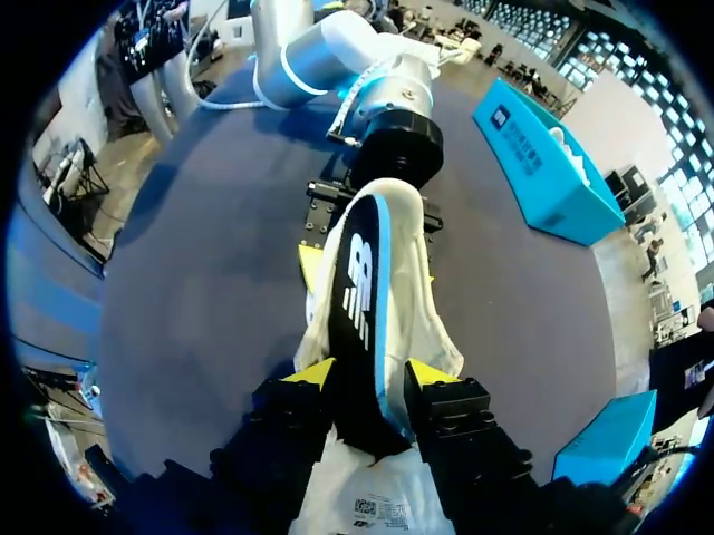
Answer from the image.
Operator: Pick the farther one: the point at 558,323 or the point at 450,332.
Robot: the point at 558,323
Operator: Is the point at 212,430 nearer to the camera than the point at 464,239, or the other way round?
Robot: the point at 212,430
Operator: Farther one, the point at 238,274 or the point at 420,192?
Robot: the point at 420,192
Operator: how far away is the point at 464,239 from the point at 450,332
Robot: 12.9 centimeters
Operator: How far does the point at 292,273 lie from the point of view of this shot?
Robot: 22.2 centimeters
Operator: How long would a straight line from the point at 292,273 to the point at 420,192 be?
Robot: 20.1 centimeters
